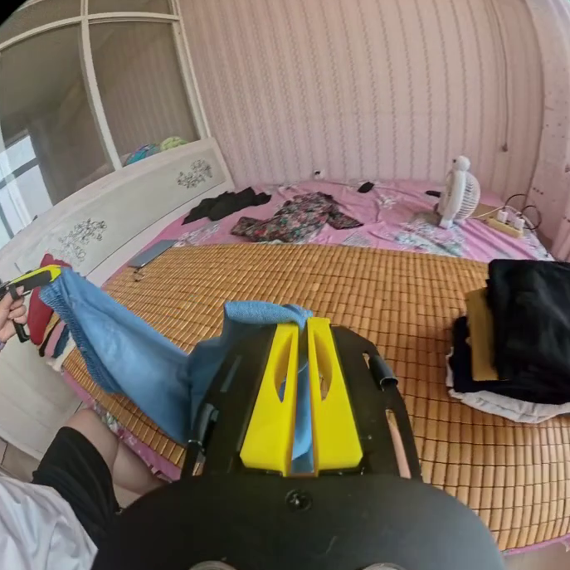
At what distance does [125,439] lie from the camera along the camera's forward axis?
17.10 inches

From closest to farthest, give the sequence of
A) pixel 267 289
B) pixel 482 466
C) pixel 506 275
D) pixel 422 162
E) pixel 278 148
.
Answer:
pixel 482 466, pixel 506 275, pixel 267 289, pixel 422 162, pixel 278 148

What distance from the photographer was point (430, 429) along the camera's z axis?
312mm

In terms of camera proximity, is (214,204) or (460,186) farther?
(214,204)

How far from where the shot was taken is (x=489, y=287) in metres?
0.361

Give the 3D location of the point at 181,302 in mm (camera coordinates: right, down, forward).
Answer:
(-377, 55, 800)

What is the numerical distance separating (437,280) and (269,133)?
180.9 centimetres

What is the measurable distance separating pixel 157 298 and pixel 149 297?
0.054 m

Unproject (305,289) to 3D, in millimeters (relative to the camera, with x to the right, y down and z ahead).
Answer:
(63, 12, 713)

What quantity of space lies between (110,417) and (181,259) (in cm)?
80.7

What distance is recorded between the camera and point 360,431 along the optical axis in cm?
5.8

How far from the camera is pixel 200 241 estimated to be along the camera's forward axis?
49.43 inches

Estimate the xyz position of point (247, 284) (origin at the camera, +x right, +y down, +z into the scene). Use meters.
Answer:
(-0.129, -0.004, 0.802)

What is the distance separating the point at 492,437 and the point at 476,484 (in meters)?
0.097

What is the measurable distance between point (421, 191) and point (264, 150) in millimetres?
1322

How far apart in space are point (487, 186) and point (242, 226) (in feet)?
6.012

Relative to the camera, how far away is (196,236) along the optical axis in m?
1.337

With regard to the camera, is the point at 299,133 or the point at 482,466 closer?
the point at 482,466

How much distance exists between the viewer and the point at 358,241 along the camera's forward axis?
0.899m

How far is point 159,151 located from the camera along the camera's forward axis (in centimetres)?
162.2

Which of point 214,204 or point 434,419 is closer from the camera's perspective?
point 434,419

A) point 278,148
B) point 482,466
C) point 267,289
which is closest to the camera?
point 482,466

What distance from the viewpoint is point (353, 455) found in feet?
0.168
